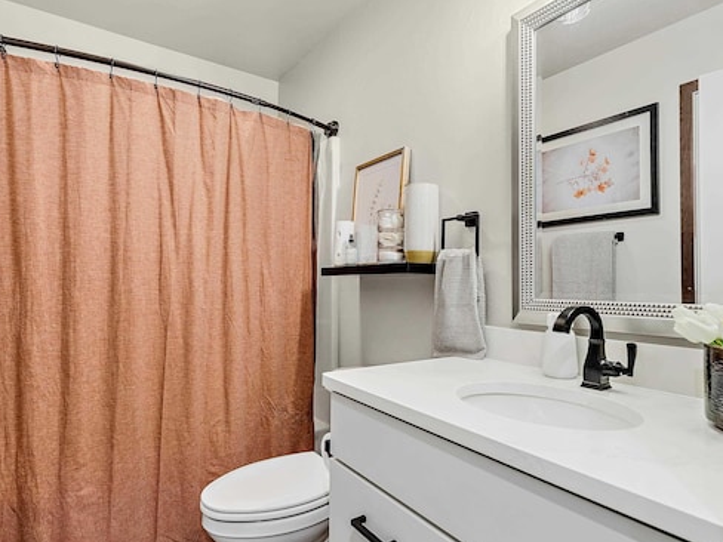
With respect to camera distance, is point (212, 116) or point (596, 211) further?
point (212, 116)

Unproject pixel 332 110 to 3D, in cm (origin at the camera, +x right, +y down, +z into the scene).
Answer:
(-14, -80, 224)

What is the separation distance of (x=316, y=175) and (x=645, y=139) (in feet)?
4.90

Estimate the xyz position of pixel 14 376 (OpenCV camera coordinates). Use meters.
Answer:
(-1.15, 0.35, 1.52)

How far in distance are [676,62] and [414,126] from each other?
892 mm

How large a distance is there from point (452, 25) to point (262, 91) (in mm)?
1553

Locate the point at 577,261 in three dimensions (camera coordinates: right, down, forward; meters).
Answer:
(0.57, -0.03, 1.16)

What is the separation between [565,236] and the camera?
119 cm

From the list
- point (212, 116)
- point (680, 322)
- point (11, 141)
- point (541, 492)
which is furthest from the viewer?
point (212, 116)

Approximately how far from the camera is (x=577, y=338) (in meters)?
1.14

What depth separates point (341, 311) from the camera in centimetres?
216

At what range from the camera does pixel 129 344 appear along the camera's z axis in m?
1.69

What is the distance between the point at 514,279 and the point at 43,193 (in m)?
1.58

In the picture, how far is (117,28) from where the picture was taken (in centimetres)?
227

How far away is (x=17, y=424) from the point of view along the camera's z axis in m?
1.53

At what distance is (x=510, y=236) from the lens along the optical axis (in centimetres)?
132

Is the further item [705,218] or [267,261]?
[267,261]

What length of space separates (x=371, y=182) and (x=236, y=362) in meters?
0.95

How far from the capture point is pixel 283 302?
2.02 m

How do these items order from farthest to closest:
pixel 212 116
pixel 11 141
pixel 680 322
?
pixel 212 116
pixel 11 141
pixel 680 322

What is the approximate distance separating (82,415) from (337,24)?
1.99 metres

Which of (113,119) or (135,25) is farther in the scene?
(135,25)

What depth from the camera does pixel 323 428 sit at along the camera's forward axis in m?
2.16
